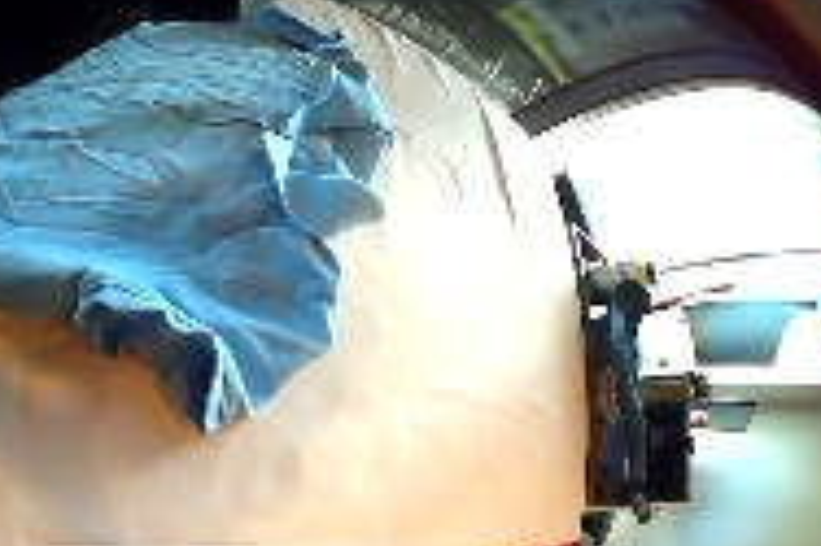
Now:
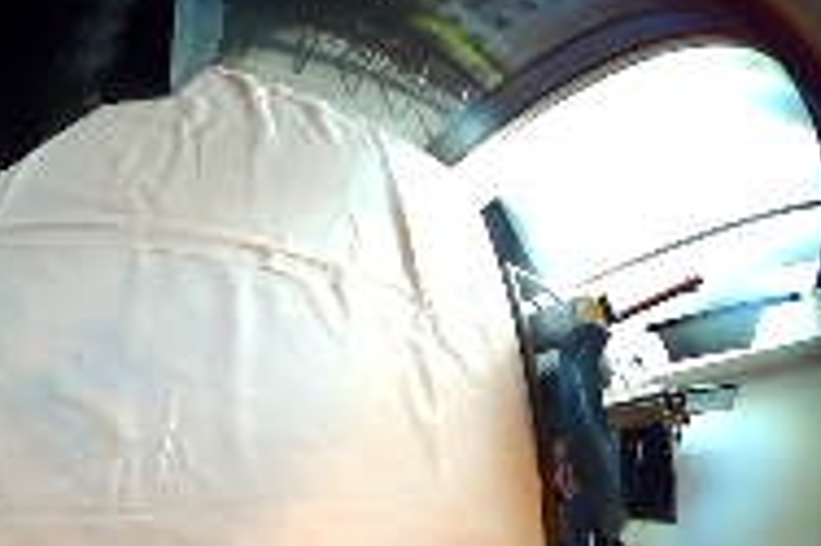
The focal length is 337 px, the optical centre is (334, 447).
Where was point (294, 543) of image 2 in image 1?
[418, 339]
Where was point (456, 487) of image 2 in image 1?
[529, 365]
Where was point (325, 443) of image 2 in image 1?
[444, 276]
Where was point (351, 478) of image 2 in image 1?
[460, 312]
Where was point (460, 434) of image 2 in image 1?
[533, 327]
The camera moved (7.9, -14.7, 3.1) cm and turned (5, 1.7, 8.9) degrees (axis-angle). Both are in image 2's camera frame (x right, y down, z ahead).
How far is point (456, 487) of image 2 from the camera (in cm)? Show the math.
In image 1: (529, 365)
Lens distortion: too large to triangulate
Depth: about 35.9 cm
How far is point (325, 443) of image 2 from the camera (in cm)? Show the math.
In image 1: (444, 276)
Lens distortion: too large to triangulate
Depth: about 27.7 cm
